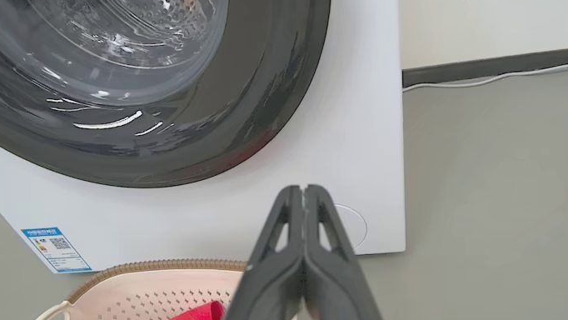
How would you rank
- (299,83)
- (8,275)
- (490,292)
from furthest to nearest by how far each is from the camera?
(8,275), (490,292), (299,83)

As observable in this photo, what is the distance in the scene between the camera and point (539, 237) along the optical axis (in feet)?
2.085

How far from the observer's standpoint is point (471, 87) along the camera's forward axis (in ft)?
3.465

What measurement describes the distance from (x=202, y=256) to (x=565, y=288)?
0.544 meters

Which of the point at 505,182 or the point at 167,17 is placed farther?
the point at 505,182

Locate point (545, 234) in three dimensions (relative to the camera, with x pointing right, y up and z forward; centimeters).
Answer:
(41.9, -12.0, 63.6)

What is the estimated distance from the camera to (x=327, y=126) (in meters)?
0.493

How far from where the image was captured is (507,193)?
72.5 cm

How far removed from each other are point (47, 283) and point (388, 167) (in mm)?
668

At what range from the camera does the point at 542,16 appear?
97.3 centimetres

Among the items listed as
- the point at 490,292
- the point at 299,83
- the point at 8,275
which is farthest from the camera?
the point at 8,275

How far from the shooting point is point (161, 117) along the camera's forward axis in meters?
0.481

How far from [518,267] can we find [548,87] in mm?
598

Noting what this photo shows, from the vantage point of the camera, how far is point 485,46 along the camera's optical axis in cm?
103.9

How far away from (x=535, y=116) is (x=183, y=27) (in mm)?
808

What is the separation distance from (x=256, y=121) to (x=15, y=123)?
297mm

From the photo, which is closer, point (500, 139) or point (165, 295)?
point (165, 295)

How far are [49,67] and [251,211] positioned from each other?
0.315m

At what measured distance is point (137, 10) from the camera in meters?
0.475

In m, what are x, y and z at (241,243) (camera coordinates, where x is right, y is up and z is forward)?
(-0.066, -0.132, 0.644)

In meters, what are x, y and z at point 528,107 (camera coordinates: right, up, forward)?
(0.573, 0.122, 0.933)

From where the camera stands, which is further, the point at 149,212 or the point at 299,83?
the point at 149,212

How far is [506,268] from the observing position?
60.1cm
